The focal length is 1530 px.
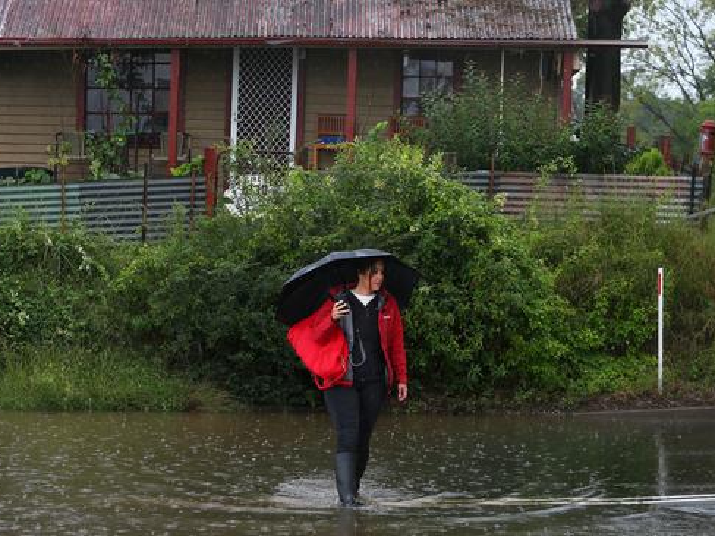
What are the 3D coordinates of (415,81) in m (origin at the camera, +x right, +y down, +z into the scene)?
(0.95, -3.06, 25.01)

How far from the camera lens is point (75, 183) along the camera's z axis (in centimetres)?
1982

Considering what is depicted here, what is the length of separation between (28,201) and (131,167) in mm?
5309

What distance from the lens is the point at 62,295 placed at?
17.1 meters

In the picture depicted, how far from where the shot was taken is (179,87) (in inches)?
932

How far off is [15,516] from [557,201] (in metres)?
11.0

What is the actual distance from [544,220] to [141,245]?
4908mm

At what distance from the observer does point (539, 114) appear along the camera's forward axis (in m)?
21.8

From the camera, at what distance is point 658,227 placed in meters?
18.1

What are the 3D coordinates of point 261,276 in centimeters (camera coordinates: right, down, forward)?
(-101, 8, 1601)

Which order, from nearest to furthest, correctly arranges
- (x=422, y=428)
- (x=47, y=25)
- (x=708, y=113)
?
(x=422, y=428) < (x=47, y=25) < (x=708, y=113)

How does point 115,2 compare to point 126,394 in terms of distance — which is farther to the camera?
point 115,2

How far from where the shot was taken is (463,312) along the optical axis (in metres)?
15.9

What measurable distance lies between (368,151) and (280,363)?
2748 millimetres

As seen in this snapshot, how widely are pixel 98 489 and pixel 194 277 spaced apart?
5.17 m

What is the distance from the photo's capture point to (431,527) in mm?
9987

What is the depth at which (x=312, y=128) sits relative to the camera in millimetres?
24974

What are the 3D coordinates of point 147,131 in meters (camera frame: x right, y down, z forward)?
(-3.49, -2.28, 25.27)

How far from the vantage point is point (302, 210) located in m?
16.4

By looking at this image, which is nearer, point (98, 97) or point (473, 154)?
point (473, 154)

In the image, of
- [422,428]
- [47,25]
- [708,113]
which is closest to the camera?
[422,428]

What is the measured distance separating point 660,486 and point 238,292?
18.9 ft

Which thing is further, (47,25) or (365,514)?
(47,25)
